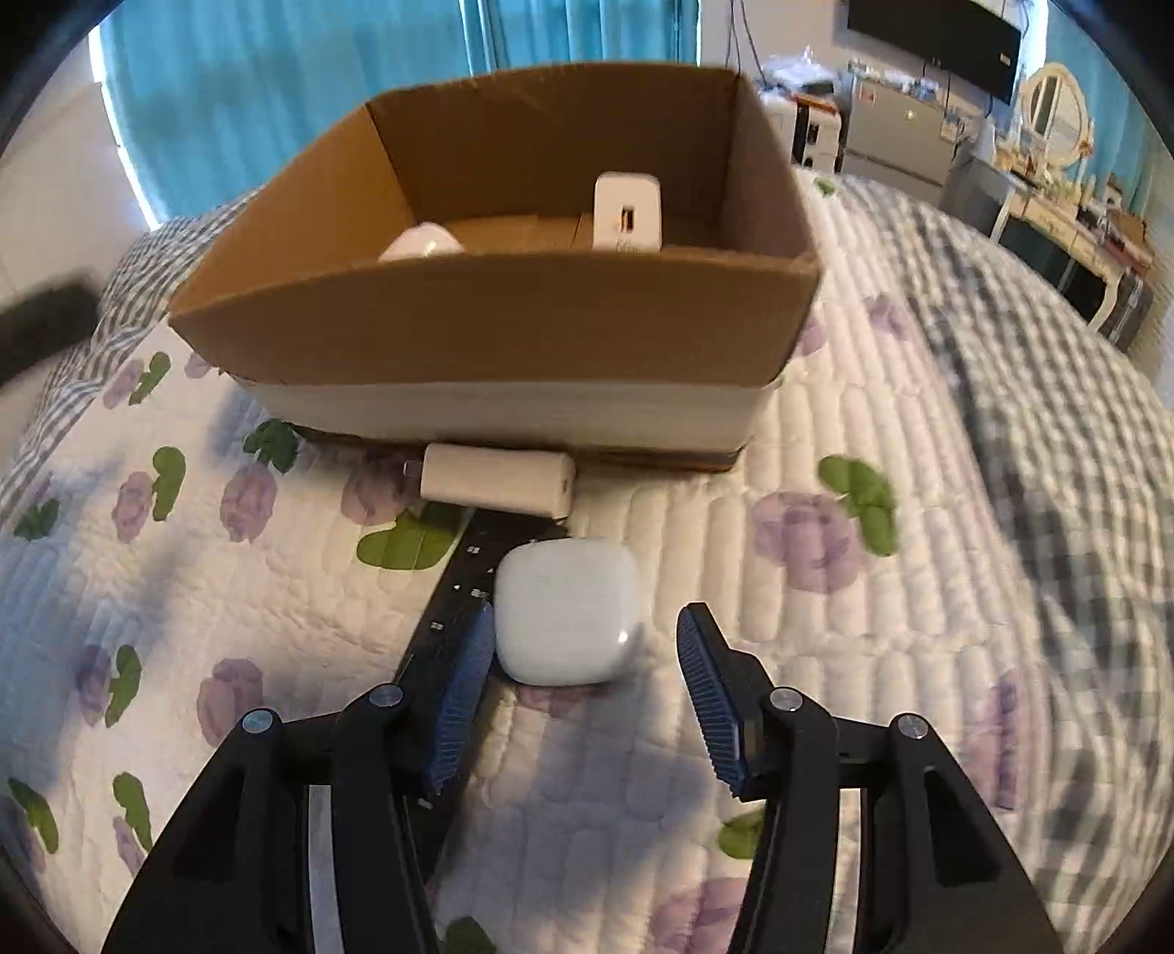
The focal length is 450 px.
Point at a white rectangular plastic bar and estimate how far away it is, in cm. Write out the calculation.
Position in the image: (500, 476)
Endpoints: (493, 510), (501, 449)
Apparent span = √((501 - 493)² + (510 - 449)²) = 62 px
Real span ≈ 2.1 cm
Distance = focal length × real span / apparent span = 450 × 2.1 / 62 = 15.2 cm
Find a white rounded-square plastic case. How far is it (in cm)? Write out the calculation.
Position in the image: (565, 620)
Endpoints: (567, 537), (567, 687)
Apparent span = 687 - 537 = 150 px
Real span ≈ 4.4 cm
Distance = focal length × real span / apparent span = 450 × 4.4 / 150 = 13.2 cm
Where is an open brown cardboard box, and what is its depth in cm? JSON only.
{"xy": [500, 323], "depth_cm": 10.8}
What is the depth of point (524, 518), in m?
0.175
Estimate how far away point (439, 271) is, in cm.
9.3
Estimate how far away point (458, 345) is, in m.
0.116
